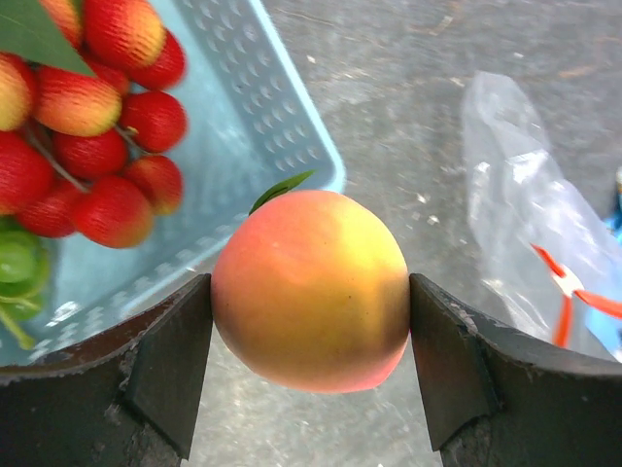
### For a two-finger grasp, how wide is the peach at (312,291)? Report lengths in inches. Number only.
2.7

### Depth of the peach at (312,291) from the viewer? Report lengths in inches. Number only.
4.5

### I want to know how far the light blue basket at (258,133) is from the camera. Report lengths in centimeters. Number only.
26.5

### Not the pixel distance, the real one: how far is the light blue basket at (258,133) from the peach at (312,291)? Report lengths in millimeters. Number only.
179

